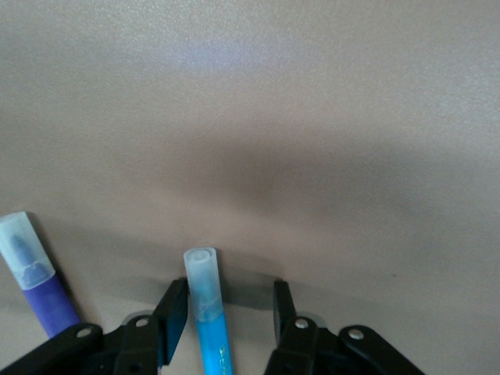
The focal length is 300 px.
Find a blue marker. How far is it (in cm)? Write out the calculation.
Location: (209, 320)
Edges: (193, 314), (224, 310)
Size in pixels = sqrt((224 - 193)**2 + (314 - 310)**2) = 31 px
Physical size ~ 1.5 cm
Distance = focal length * physical size / size in pixels = 300 * 1.5 / 31 = 14.5 cm
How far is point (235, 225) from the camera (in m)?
0.146
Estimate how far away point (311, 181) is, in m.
0.139
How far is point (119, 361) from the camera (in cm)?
8.9
